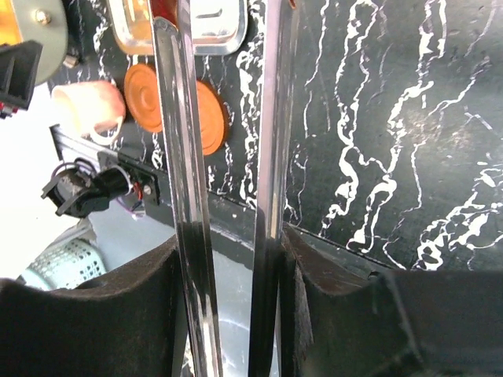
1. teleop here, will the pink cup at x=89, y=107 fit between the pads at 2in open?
no
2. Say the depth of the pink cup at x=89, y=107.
That's 19.6in.
